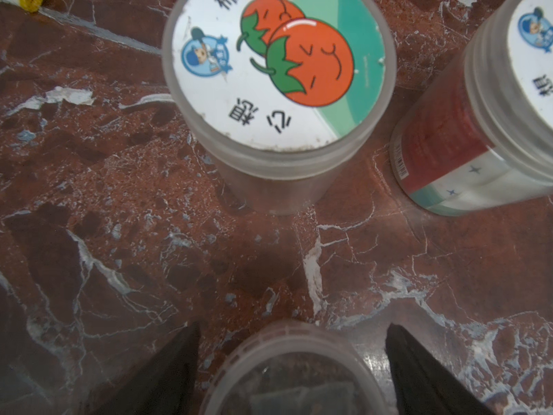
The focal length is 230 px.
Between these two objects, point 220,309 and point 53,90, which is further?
point 53,90

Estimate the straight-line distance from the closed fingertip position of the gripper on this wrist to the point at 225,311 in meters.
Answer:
0.063

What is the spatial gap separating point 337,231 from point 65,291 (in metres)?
0.171

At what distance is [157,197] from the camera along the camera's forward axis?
0.522 ft

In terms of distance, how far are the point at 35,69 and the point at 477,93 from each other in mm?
272

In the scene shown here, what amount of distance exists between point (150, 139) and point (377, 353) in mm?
199

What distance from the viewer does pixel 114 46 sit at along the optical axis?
0.596 ft

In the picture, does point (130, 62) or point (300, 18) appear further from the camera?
point (130, 62)

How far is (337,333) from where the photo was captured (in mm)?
143

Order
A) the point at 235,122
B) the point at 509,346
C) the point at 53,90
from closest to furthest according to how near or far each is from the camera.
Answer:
the point at 235,122 → the point at 509,346 → the point at 53,90

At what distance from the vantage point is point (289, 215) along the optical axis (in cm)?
15.7

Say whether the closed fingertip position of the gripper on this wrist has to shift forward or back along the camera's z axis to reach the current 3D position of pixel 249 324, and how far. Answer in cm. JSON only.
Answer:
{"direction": "forward", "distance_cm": 4.8}

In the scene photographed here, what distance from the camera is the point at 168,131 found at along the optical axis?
0.168m

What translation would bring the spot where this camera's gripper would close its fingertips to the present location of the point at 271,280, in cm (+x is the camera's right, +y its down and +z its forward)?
(-0.9, -0.7, 5.4)

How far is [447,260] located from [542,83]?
10.7cm

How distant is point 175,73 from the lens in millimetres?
79

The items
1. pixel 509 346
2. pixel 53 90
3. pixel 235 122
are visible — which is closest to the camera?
pixel 235 122

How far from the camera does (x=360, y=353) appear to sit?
0.462ft

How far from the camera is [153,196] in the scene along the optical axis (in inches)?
6.26

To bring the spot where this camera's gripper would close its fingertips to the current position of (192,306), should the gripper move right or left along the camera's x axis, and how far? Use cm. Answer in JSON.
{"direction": "left", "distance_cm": 5.7}

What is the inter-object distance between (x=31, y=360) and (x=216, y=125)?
17.1 centimetres

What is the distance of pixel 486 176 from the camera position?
0.100 metres

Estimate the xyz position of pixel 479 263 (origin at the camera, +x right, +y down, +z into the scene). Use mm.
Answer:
(140, 36, 152)

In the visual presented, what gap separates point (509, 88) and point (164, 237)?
0.184 metres

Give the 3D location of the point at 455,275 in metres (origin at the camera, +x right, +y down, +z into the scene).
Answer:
(0.122, 0.043, 0.150)

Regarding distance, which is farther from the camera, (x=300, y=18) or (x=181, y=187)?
(x=181, y=187)

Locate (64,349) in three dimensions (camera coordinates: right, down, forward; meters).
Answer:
(-0.120, 0.076, 0.141)
